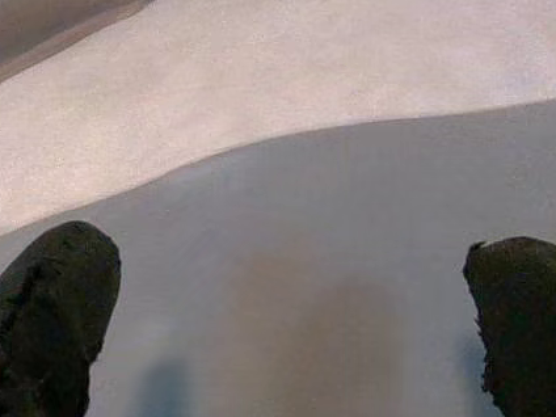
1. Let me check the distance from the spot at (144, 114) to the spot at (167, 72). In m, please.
about 0.078 metres
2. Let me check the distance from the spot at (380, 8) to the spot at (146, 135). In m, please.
about 0.325 metres
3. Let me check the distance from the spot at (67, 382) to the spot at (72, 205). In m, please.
about 0.345 metres
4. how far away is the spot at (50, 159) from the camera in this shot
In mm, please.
about 440 millimetres
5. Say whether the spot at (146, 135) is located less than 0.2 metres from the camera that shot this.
no
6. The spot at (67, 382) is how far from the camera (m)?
about 0.074 metres
